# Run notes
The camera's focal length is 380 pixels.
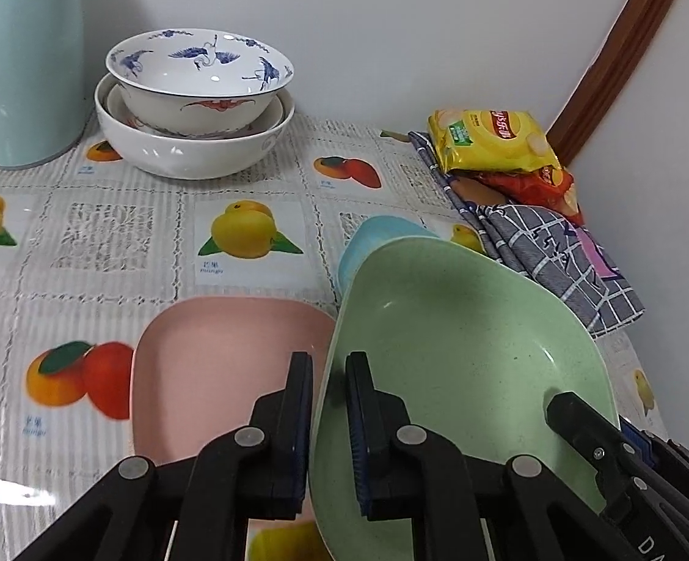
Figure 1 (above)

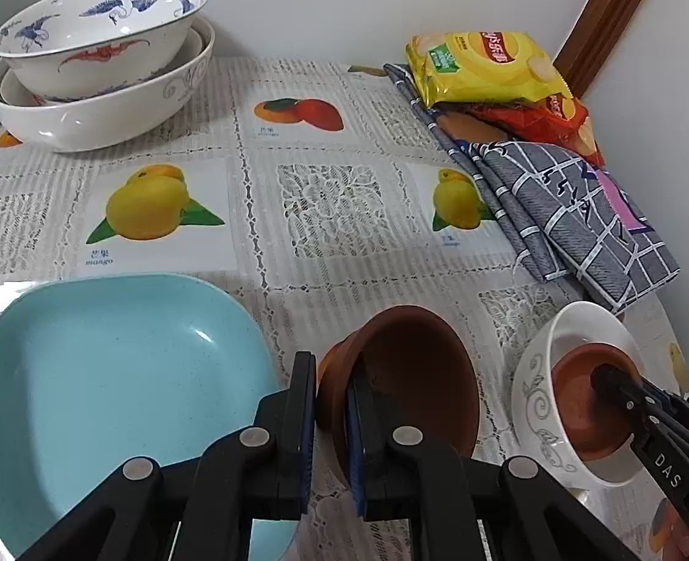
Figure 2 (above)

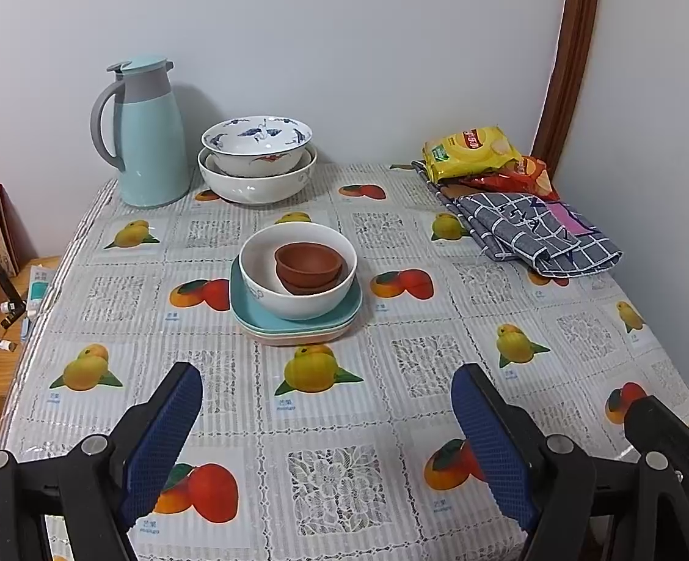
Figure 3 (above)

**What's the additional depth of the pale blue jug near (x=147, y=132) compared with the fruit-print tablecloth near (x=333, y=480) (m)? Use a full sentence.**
Relative to the camera, the pale blue jug near (x=147, y=132) is deeper than the fruit-print tablecloth near (x=333, y=480) by 0.191 m.

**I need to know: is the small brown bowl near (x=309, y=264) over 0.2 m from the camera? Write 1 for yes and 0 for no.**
1

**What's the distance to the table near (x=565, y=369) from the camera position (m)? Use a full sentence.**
In this image, the depth of the table near (x=565, y=369) is roughly 0.399 m.

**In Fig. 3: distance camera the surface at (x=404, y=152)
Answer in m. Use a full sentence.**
Seen from the camera, the surface at (x=404, y=152) lies at a depth of 0.765 m.

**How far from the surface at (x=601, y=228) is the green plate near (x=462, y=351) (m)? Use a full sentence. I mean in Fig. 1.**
The green plate near (x=462, y=351) and the surface at (x=601, y=228) sit about 0.648 m from each other.

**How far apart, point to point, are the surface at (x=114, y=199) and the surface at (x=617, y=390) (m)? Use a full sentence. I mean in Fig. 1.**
The straight-line distance between the surface at (x=114, y=199) and the surface at (x=617, y=390) is 0.594 m.

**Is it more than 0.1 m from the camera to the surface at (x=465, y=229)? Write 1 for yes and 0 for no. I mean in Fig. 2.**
1

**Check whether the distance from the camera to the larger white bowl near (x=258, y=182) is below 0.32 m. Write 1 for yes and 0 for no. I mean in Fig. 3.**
0

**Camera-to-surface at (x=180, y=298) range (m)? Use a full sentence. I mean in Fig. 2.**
The range from the camera to the surface at (x=180, y=298) is 0.163 m.

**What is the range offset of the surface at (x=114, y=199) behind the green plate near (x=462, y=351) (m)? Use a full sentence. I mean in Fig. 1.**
Along the viewing axis, the surface at (x=114, y=199) lies beyond the green plate near (x=462, y=351) by 0.110 m.

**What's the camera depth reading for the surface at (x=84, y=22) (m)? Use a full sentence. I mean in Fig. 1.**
The surface at (x=84, y=22) appears at a camera distance of 0.271 m.

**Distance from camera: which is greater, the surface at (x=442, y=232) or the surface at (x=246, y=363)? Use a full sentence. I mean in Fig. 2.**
Seen from the camera, of the surface at (x=442, y=232) and the surface at (x=246, y=363) the further one is the surface at (x=442, y=232).

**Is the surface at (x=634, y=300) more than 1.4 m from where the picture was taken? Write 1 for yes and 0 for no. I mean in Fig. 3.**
0

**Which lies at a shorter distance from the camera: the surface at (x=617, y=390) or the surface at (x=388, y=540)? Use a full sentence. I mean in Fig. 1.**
Between the surface at (x=617, y=390) and the surface at (x=388, y=540), the one closer to the camera is the surface at (x=388, y=540).

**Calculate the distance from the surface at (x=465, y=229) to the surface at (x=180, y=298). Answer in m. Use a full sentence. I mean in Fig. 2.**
Measured point to point, the surface at (x=465, y=229) and the surface at (x=180, y=298) are 0.231 m apart.

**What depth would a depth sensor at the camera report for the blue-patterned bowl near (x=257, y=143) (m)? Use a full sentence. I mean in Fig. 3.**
The estimated depth of the blue-patterned bowl near (x=257, y=143) from the camera is 0.638 m.

